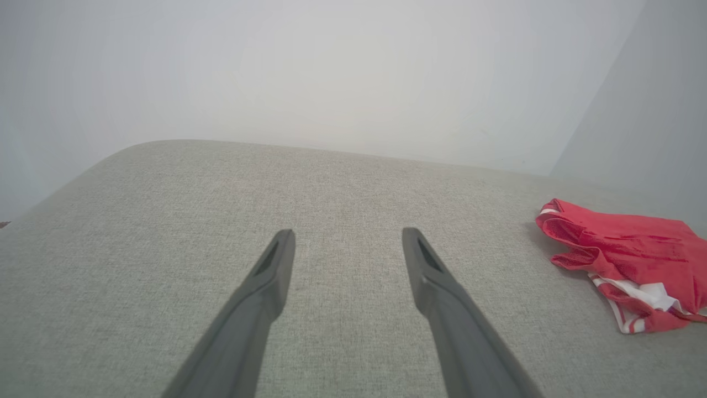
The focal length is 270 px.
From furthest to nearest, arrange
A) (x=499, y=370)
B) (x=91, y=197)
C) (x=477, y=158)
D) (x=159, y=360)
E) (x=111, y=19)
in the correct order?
(x=477, y=158) > (x=111, y=19) > (x=91, y=197) > (x=159, y=360) > (x=499, y=370)

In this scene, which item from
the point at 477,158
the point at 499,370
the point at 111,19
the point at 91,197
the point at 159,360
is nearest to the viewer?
the point at 499,370

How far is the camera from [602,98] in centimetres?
65.2

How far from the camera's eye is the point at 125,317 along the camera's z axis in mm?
184

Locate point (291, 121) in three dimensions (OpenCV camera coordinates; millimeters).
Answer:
(-142, -162, 647)

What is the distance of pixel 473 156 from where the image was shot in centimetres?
72.3

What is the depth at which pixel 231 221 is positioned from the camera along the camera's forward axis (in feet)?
0.91

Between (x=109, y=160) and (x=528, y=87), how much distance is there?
33.24 inches

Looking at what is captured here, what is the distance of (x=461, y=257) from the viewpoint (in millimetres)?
266

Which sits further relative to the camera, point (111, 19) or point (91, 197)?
point (111, 19)

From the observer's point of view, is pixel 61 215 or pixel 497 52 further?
pixel 497 52

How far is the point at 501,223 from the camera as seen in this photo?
1.060 ft

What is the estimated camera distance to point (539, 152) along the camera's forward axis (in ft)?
2.39

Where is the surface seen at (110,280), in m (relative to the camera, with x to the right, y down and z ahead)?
(-0.192, 0.073, 0.207)

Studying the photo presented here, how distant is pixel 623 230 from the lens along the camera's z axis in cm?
28.0

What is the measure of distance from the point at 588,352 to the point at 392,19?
1.954 feet

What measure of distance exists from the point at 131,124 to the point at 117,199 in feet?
1.49

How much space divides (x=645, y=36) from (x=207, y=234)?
969 millimetres

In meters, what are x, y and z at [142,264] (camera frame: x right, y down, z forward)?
(-0.176, 0.064, 0.222)

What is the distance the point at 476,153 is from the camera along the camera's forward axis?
718 millimetres

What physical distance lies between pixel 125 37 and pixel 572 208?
83.8 centimetres

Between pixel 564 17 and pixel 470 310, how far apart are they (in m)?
0.76
